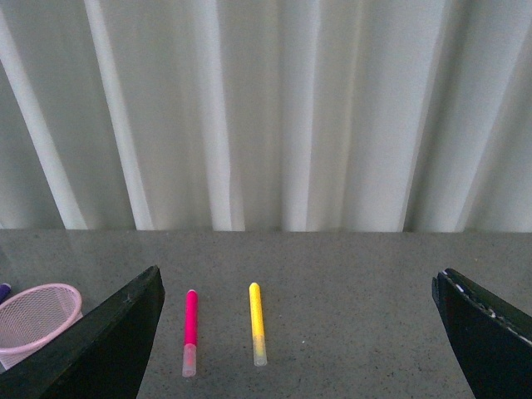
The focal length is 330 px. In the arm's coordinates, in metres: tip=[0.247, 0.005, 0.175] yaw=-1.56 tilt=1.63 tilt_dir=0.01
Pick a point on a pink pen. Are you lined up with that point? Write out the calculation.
Pink pen: at (190, 328)
Spot straight below the gripper: below the image
Offset right in the image ≈ -0.116 m
Offset up in the image ≈ 0.230 m
Image right, in the arm's axes = (cos(yaw), sin(yaw)) = (cos(-1.56), sin(-1.56)) = (0.011, -1.000)
Image up, in the arm's axes = (-sin(yaw), cos(yaw)) = (1.000, 0.011)
Move = offset right × image right + offset up × image up = -0.116 × (0.011, -1.000) + 0.230 × (1.000, 0.011) = (0.229, 0.119) m
New position = tip + move = (0.247, 0.005) + (0.229, 0.119) = (0.476, 0.124) m
Distance to move = √(0.229² + 0.119²) = 0.258 m
Lined up (within 0.02 m)? 0.258 ≥ 0.02, so no
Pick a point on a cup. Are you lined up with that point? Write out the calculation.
Cup: at (37, 320)
Spot straight below the gripper: below the image
Offset right in the image ≈ -0.285 m
Offset up in the image ≈ 0.202 m
Image right, in the arm's axes = (cos(yaw), sin(yaw)) = (cos(-1.56), sin(-1.56)) = (0.011, -1.000)
Image up, in the arm's axes = (-sin(yaw), cos(yaw)) = (1.000, 0.011)
Move = offset right × image right + offset up × image up = -0.285 × (0.011, -1.000) + 0.202 × (1.000, 0.011) = (0.199, 0.287) m
New position = tip + move = (0.247, 0.005) + (0.199, 0.287) = (0.446, 0.292) m
Distance to move = √(0.199² + 0.287²) = 0.349 m
Lined up (within 0.02 m)? 0.349 ≥ 0.02, so no
